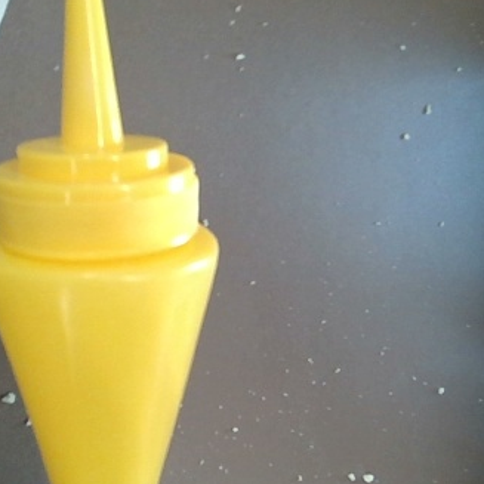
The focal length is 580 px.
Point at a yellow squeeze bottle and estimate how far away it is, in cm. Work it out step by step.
Location: (95, 267)
Endpoints: (3, 343), (211, 282)
Size in pixels = √((211 − 3)² + (343 − 282)²) = 217 px
True size ≈ 4.0 cm
Distance from the camera = focal length × true size ÷ size in pixels = 580 × 4.0 ÷ 217 = 10.7 cm
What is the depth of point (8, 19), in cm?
18.4
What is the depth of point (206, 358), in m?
0.269
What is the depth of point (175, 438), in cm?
27.4
